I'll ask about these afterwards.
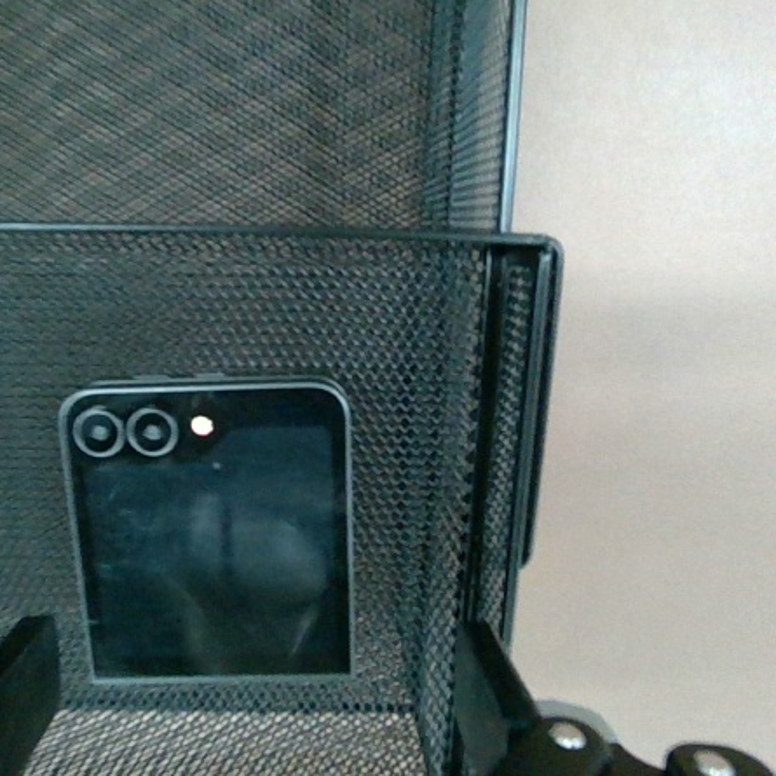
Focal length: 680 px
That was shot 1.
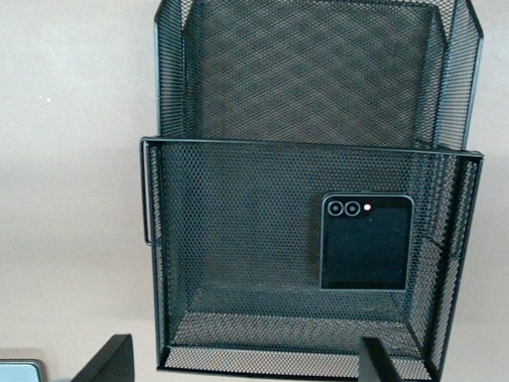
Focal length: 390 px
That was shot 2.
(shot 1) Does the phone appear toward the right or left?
Left.

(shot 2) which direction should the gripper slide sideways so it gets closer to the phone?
Right.

